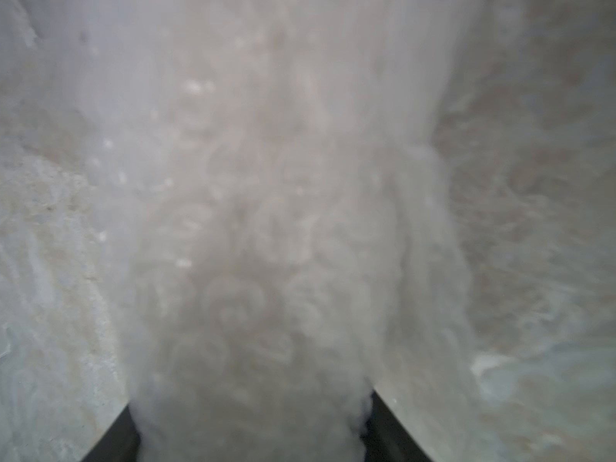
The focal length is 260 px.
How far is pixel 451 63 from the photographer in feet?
0.285

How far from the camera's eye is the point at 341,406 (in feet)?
0.253

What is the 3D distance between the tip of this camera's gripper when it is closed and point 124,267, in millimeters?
94

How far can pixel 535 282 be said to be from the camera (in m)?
0.102

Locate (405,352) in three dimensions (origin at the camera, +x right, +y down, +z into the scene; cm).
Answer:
(4.0, 4.7, 11.6)

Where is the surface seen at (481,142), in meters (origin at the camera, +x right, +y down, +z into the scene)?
(0.054, -0.026, 0.092)

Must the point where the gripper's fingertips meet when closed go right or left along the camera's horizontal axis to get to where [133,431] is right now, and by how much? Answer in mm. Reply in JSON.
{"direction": "left", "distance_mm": 25}

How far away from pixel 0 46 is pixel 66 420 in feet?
0.747

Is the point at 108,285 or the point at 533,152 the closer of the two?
the point at 533,152

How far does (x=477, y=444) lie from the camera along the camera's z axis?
4.84 inches

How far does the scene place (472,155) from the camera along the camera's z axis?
93 millimetres

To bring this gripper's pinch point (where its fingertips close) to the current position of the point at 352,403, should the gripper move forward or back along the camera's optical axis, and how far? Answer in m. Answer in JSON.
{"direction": "back", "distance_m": 0.020}

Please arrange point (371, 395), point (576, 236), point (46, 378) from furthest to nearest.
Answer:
point (46, 378), point (576, 236), point (371, 395)

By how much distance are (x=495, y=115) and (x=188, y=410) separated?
122 millimetres

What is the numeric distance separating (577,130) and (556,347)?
6.9 centimetres

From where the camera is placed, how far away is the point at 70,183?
0.380 ft

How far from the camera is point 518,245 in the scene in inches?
3.91

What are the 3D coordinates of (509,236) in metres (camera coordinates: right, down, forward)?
(0.067, 0.002, 0.099)

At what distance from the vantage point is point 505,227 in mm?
98

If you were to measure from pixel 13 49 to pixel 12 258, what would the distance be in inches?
4.36

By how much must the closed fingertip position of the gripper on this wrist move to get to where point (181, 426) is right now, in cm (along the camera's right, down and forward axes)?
(-1.9, -0.4, -3.2)

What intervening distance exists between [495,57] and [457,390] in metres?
0.114

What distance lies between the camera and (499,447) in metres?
0.122

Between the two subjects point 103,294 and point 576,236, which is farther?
point 103,294

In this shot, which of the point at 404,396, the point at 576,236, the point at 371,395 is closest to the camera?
the point at 371,395

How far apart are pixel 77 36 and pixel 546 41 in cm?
16.7

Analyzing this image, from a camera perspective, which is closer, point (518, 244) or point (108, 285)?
point (518, 244)
